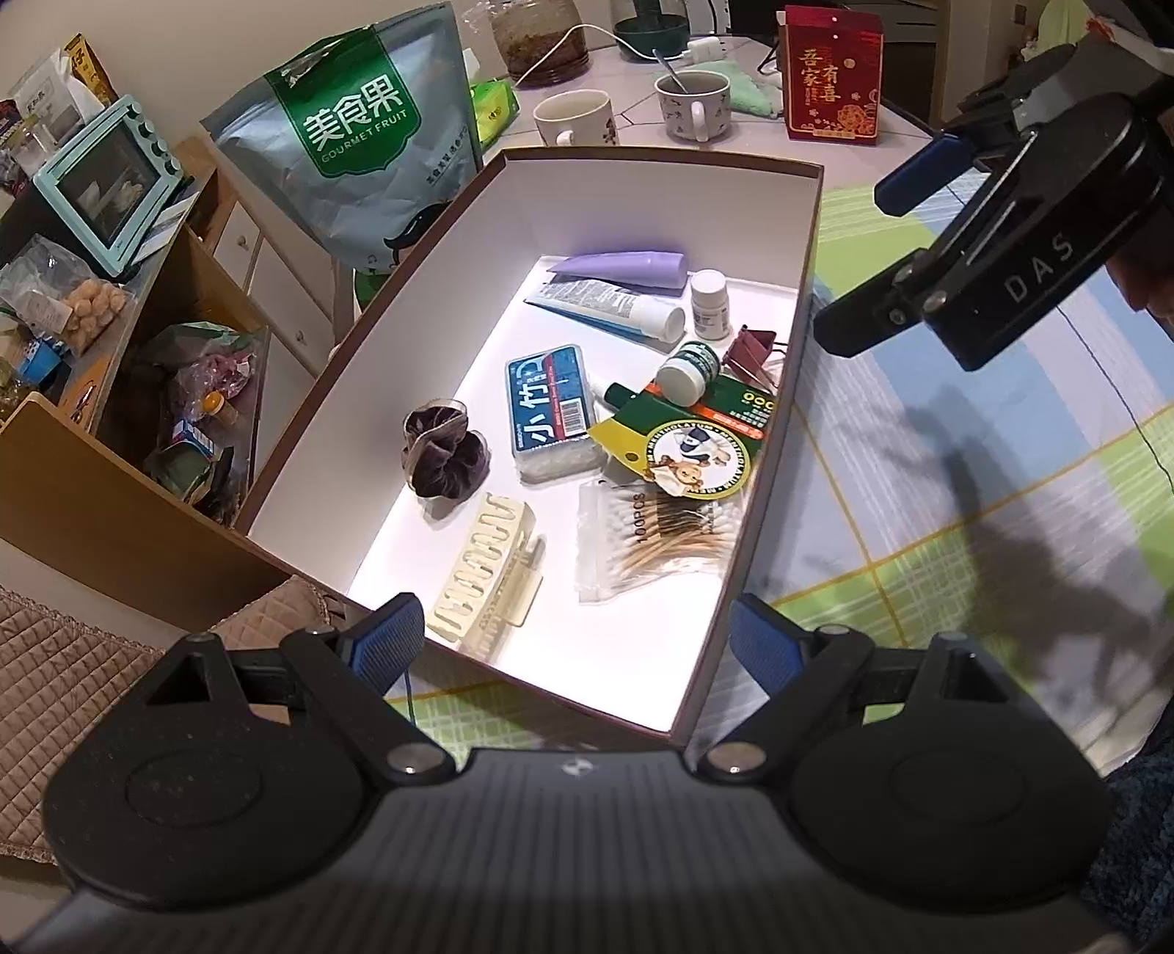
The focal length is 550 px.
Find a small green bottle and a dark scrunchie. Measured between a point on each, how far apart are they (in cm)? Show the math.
Small green bottle: pixel (689, 368), depth ≈ 33.0 cm
Dark scrunchie: pixel (444, 459), depth ≈ 33.4 cm
Difference in the image plane ≈ 16.2 cm
Depth difference = 33.4 - 33.0 = 0.4 cm
Distance = √(difference in the image plane² + depth difference²) = √(16.2² + 0.4²) = 16.2 cm
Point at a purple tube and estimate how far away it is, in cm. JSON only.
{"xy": [623, 266], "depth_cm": 41.1}
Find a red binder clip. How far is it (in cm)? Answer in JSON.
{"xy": [751, 353], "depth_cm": 33.5}
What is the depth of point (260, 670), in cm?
8.0
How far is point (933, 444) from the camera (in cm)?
30.7
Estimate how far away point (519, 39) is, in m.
0.66
